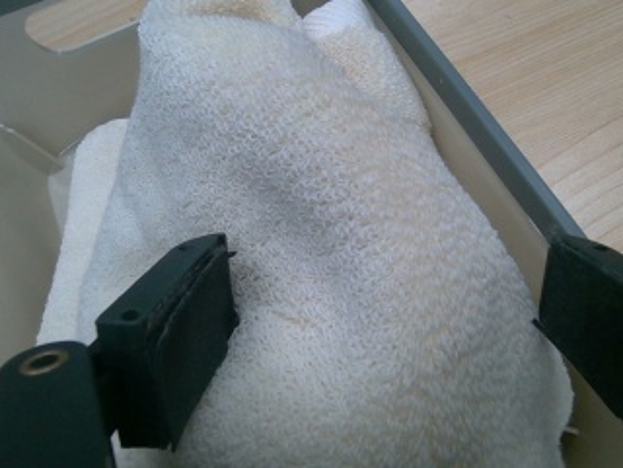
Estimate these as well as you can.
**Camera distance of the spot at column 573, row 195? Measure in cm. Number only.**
20.7

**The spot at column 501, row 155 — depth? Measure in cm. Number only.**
12.5

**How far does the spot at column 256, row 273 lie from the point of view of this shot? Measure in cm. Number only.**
9.0

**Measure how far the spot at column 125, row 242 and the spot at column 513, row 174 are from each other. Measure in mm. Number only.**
110

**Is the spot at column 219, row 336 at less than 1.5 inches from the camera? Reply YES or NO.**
NO

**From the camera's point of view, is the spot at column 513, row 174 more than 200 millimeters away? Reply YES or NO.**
NO

